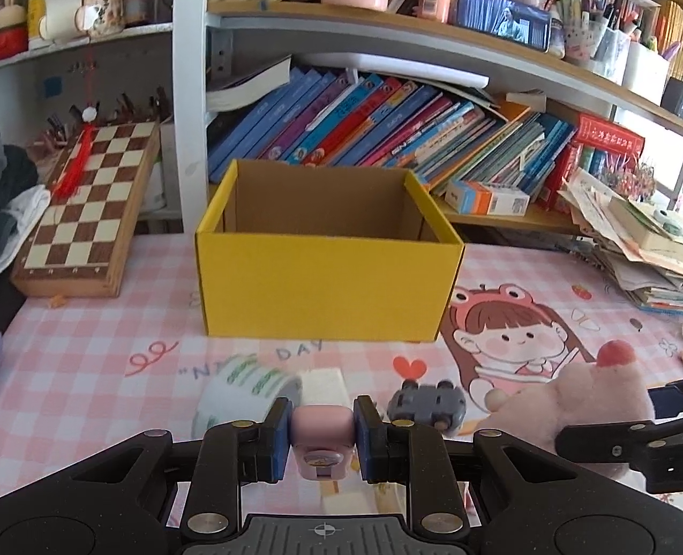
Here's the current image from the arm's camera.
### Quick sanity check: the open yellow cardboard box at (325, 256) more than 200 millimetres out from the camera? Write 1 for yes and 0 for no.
1

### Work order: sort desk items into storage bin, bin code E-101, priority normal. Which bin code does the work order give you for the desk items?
The work order gives bin code E-101.

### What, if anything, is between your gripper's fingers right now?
A small pink object with rounded corners is between the fingers.

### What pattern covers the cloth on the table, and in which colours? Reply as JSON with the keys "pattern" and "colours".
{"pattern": "checked", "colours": ["pink", "white"]}

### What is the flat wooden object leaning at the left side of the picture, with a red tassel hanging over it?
A chessboard

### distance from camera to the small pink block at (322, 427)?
124 millimetres.

